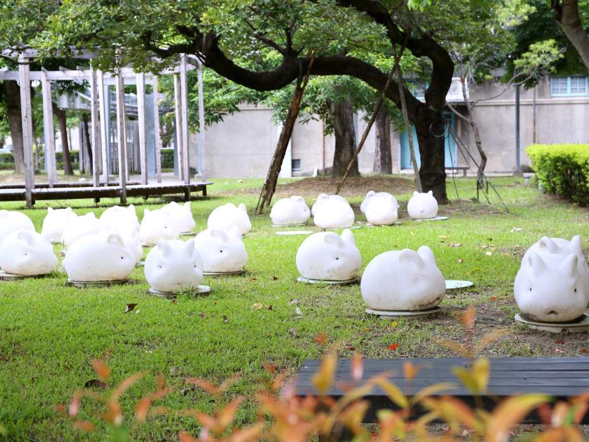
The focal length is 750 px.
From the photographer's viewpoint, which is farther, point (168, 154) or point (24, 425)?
point (168, 154)

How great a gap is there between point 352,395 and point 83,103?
23.9 m

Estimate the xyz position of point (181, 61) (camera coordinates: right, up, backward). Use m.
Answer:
(-2.78, 3.94, -18.53)

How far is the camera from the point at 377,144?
2905 centimetres

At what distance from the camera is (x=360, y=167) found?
33.1 meters

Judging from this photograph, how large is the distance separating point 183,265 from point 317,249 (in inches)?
57.8

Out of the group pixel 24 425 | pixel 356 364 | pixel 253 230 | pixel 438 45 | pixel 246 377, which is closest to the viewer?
pixel 356 364

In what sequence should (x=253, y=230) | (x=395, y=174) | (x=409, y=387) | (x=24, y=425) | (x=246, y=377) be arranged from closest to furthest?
(x=409, y=387) < (x=24, y=425) < (x=246, y=377) < (x=253, y=230) < (x=395, y=174)

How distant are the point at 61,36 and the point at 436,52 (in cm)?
762

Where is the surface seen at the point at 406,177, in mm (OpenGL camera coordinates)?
(3759, 1446, -25119)

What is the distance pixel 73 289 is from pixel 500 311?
14.5 feet

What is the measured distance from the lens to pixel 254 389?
4608 millimetres

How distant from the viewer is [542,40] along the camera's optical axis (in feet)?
78.2

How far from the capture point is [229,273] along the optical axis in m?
8.83

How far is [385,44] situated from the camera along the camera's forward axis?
1597 centimetres

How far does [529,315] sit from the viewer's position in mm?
6047

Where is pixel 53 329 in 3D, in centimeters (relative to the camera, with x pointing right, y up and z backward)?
(-198, -89, -619)

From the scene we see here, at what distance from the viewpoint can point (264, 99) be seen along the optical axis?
23855 millimetres

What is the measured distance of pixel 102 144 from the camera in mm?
18079

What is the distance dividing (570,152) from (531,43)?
9.03 metres

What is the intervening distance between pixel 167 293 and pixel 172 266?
34cm

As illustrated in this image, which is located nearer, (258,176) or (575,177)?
(575,177)

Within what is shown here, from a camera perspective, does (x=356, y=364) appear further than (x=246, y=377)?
No
